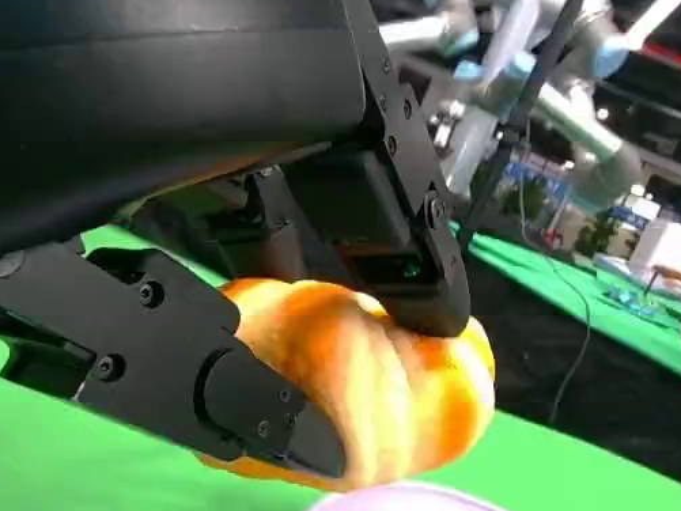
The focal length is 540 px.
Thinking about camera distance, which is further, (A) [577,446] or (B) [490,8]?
(B) [490,8]

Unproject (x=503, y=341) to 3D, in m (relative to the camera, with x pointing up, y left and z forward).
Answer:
(-0.134, -0.251, 0.808)

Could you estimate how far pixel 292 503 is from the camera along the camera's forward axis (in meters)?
0.266

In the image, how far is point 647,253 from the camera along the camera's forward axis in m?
1.932

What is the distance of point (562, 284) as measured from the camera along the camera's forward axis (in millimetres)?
821

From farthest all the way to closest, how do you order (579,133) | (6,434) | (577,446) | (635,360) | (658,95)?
(658,95) → (579,133) → (635,360) → (577,446) → (6,434)

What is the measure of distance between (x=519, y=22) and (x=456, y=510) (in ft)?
5.268

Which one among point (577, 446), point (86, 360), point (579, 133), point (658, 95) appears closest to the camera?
point (86, 360)

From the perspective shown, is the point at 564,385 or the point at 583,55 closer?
the point at 564,385

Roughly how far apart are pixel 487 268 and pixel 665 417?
1.158 feet

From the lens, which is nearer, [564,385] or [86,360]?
[86,360]

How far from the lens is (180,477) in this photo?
0.257 m

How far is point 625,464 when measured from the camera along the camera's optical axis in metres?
0.465

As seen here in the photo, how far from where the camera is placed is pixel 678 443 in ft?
2.510

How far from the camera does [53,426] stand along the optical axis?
26.3cm

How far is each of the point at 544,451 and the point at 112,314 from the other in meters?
0.429

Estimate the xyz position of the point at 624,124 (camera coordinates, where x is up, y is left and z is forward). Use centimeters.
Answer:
(124.4, -267.6, 490.0)

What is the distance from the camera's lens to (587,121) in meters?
1.373

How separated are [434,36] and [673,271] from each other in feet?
3.262

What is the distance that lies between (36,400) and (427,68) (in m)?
5.802

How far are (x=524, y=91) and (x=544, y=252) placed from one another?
416mm

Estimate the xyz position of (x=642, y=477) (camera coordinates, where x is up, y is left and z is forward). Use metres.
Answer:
(-0.198, -0.267, 0.448)

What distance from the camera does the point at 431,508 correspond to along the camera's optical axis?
27.1 cm
